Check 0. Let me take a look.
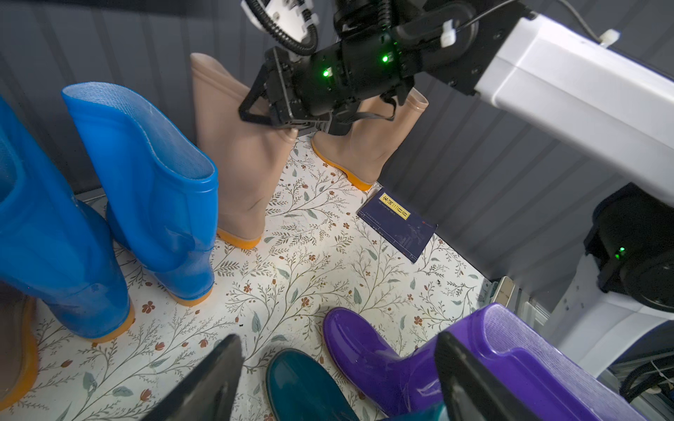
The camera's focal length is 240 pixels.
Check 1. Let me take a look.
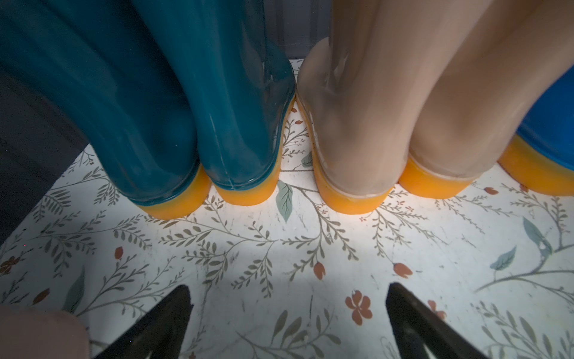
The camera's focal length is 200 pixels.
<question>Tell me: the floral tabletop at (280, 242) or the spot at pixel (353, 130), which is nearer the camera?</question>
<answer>The spot at pixel (353, 130)</answer>
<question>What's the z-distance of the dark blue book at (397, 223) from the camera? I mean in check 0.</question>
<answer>Roughly 0.626 meters</answer>
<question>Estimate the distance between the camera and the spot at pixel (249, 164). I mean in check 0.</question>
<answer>Roughly 0.342 meters</answer>
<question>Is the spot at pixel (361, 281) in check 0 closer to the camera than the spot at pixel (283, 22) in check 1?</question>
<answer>No</answer>
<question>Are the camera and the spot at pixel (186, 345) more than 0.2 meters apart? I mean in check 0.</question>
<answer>Yes</answer>
